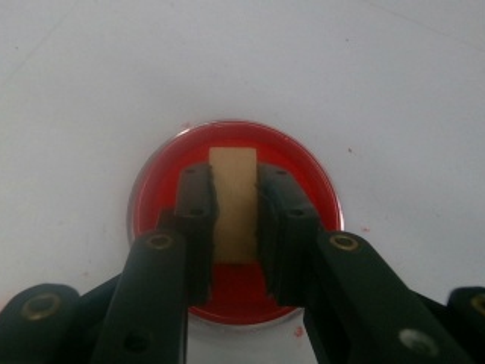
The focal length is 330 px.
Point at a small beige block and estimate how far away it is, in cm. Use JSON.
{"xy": [234, 202], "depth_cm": 9.8}
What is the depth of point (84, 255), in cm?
12.8
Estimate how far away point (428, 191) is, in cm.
14.2
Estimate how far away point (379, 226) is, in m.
0.136
